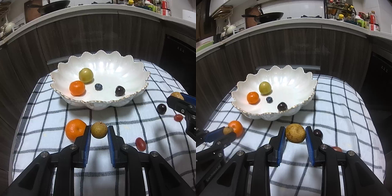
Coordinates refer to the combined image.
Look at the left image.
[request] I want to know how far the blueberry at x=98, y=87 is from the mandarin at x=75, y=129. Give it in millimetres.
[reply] 147
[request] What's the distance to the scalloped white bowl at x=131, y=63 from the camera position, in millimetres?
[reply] 311
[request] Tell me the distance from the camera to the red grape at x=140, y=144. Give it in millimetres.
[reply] 155
